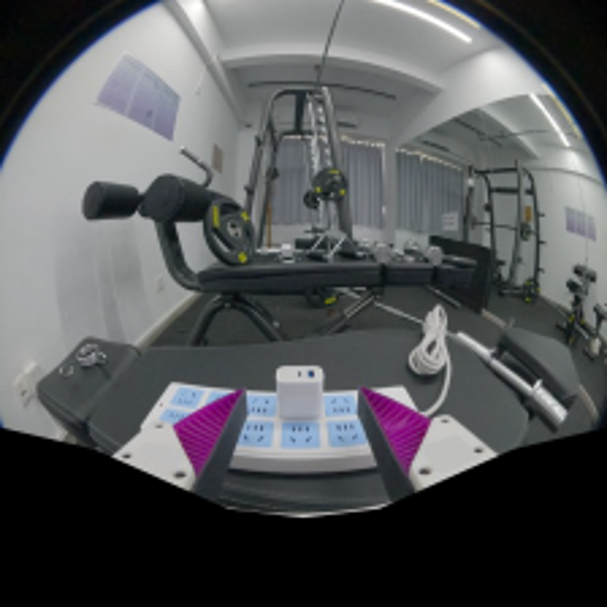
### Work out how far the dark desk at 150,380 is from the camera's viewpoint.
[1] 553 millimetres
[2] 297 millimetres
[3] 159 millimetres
[2]

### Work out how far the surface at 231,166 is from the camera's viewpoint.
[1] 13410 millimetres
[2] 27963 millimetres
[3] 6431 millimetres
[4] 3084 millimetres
[4]

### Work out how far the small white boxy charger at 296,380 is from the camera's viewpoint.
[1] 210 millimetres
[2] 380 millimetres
[1]

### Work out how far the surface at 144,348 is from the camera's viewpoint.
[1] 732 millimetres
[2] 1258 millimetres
[2]

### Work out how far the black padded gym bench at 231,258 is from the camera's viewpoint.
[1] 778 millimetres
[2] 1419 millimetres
[1]

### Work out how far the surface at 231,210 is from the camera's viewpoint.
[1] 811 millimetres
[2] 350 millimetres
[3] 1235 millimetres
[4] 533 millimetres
[1]

